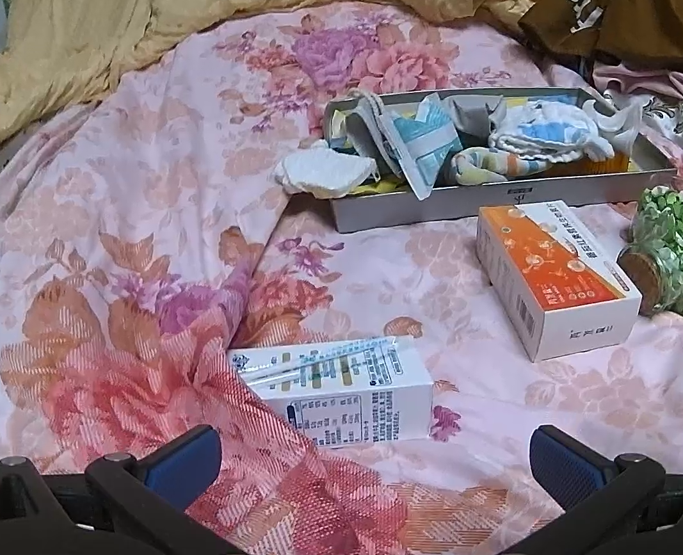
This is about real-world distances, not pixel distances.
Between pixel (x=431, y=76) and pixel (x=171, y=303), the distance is 0.525 metres.
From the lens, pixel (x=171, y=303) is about 0.294 metres away.
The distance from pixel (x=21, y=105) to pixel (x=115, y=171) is 0.333 metres.
